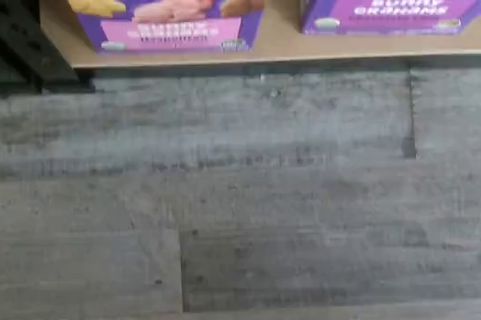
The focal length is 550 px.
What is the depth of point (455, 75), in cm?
56.0
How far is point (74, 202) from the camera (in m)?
0.57
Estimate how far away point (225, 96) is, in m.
0.57
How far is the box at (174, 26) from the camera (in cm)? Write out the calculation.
Actual size ~ 13.4 cm
Opposite edges: (83, 26), (257, 26)
Size in pixels = 257 - 83 = 174 px
Depth = focal length * actual size / size in pixels = 550 * 13.4 / 174 = 42.4 cm
